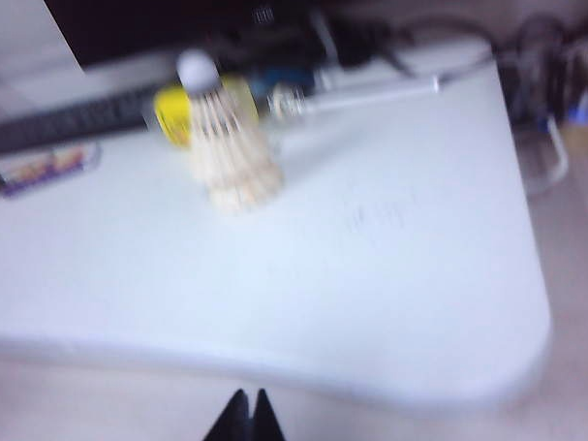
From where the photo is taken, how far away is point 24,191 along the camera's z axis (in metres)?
0.51

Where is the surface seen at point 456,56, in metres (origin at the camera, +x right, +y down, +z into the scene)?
(0.168, -0.169, 0.458)

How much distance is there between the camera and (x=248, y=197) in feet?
1.09

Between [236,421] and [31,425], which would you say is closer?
[236,421]

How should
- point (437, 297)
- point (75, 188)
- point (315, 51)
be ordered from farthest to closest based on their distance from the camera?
point (315, 51), point (75, 188), point (437, 297)

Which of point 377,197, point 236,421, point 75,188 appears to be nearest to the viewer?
point 236,421

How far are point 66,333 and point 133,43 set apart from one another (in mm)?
386

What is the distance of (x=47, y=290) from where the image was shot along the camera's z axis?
32.9 centimetres

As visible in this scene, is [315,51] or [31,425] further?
[315,51]

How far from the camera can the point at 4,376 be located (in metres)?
0.35

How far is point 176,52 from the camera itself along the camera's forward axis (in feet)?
2.07

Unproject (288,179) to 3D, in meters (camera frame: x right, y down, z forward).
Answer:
(-0.005, -0.033, 0.357)

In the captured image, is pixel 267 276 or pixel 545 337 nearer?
pixel 545 337

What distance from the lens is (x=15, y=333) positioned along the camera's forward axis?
0.30 metres

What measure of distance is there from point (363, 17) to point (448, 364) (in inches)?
18.32

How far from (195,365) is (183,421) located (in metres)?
0.05

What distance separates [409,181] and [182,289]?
16.8cm

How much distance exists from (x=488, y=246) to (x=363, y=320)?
3.10 inches

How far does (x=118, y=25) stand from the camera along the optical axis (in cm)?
52.6

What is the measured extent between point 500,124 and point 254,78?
25.1 cm

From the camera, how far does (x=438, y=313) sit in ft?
0.69

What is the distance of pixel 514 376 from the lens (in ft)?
0.57

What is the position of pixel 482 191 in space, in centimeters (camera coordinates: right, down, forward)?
(11.6, -1.8, 27.2)
